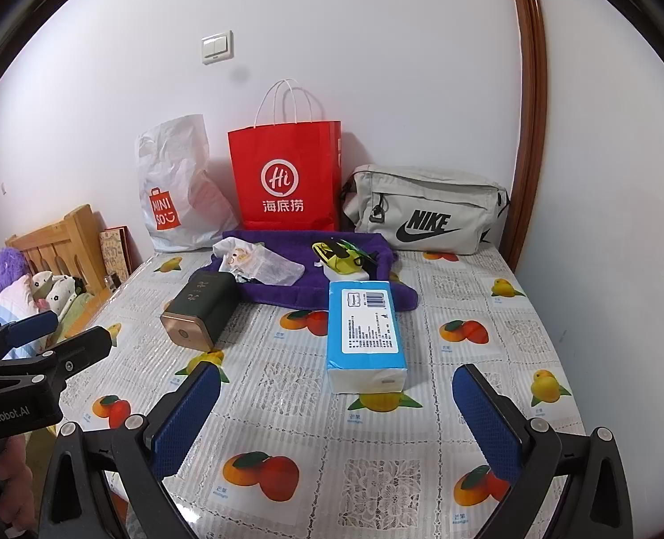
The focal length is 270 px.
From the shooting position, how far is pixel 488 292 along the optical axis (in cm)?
46.4

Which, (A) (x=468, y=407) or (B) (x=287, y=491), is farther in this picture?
(B) (x=287, y=491)

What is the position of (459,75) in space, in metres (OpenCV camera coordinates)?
(0.305, -0.483, 0.492)

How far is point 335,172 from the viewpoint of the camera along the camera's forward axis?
576 millimetres

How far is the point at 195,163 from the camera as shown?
1.659 ft

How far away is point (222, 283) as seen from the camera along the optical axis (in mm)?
405

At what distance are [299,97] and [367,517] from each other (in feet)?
2.527

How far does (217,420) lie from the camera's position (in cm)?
27.2

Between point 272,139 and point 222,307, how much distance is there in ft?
1.168

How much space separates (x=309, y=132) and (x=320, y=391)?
18.47 inches

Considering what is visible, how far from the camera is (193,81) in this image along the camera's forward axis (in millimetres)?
544

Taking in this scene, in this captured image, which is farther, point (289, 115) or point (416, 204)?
point (289, 115)

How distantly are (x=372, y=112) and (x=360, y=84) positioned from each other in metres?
0.078

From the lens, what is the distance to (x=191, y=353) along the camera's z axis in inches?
14.23

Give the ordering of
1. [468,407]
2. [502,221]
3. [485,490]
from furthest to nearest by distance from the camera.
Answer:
[502,221]
[485,490]
[468,407]

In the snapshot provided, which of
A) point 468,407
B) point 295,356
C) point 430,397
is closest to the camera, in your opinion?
point 468,407

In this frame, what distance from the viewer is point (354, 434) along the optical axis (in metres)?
0.260

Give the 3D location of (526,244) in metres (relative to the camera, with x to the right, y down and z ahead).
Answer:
(0.545, -0.080, 0.626)

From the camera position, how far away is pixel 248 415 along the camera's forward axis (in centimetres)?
28.0

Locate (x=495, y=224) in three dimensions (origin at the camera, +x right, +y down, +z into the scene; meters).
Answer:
(0.473, -0.137, 0.687)

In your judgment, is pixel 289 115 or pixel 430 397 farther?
pixel 289 115

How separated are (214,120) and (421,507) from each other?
0.862 metres

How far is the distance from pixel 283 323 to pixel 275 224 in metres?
0.287
